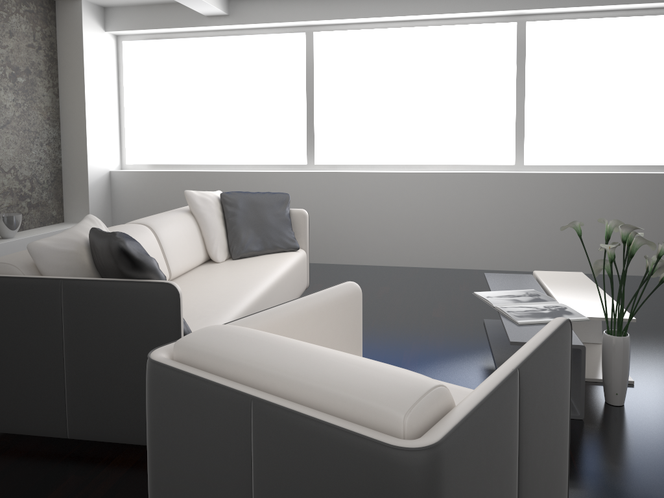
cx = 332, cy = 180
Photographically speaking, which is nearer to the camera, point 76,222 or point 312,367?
point 312,367

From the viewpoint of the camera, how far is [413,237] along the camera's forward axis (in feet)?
17.1

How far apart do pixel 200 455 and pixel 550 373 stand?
864mm

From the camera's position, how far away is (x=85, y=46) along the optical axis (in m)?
5.42

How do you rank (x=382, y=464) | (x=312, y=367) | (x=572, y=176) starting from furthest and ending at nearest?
(x=572, y=176) > (x=312, y=367) > (x=382, y=464)

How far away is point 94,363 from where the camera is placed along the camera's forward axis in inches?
82.3

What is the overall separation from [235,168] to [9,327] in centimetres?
367

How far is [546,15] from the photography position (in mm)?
5035

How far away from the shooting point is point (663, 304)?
3993 millimetres

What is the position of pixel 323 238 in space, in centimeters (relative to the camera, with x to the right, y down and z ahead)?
(-8, 55, 539)

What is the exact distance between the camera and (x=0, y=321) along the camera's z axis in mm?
2141

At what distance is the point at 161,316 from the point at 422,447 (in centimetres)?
135

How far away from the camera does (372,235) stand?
529cm

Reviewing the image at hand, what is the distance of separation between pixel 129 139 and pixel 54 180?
35.7 inches

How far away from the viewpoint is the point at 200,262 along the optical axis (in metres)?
3.62

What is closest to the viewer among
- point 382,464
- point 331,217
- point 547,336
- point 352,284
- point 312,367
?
point 382,464

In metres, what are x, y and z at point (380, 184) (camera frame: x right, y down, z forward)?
(0.44, 0.04, 5.24)

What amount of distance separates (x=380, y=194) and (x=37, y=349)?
3515 mm

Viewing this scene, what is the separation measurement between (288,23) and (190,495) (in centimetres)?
467

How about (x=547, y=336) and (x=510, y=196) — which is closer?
(x=547, y=336)

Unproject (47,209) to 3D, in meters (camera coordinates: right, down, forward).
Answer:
(-2.65, 0.27, 5.32)

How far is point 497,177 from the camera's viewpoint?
5021 millimetres

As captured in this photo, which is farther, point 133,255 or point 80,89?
point 80,89
